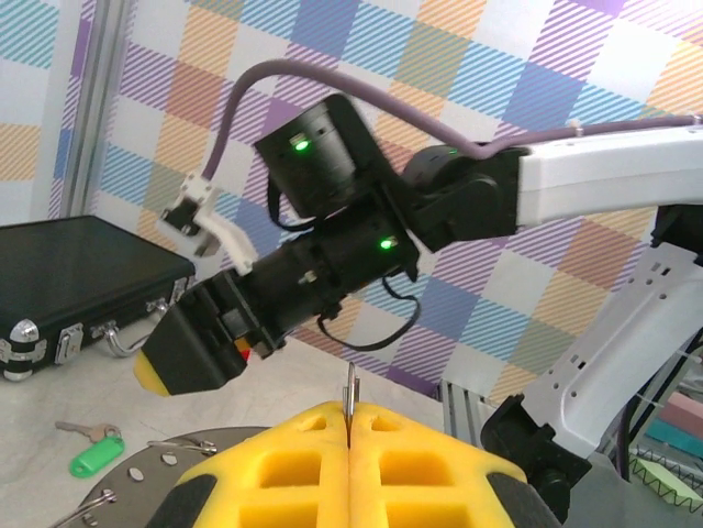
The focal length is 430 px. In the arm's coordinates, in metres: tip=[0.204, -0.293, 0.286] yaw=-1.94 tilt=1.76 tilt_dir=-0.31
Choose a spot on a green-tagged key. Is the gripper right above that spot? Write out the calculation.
Green-tagged key: at (103, 451)
Where the gripper would land: below the picture
Offset right in the picture ~ -0.134 m
Offset up in the picture ~ 0.239 m
Picture right, in the arm's axes = (cos(yaw), sin(yaw)) = (cos(-1.94), sin(-1.94)) = (-0.361, -0.933)
Picture up, in the arm's axes = (-sin(yaw), cos(yaw)) = (0.933, -0.361)
Move = offset right * picture right + offset up * picture up = -0.134 * (-0.361, -0.933) + 0.239 * (0.933, -0.361) = (0.271, 0.039) m
Goal = tip + move = (0.204, -0.293) + (0.271, 0.039) = (0.475, -0.254) m
Length of the move = sqrt(0.271**2 + 0.039**2) = 0.274 m
Lined up (within 0.02 m)? 0.274 >= 0.02, so no
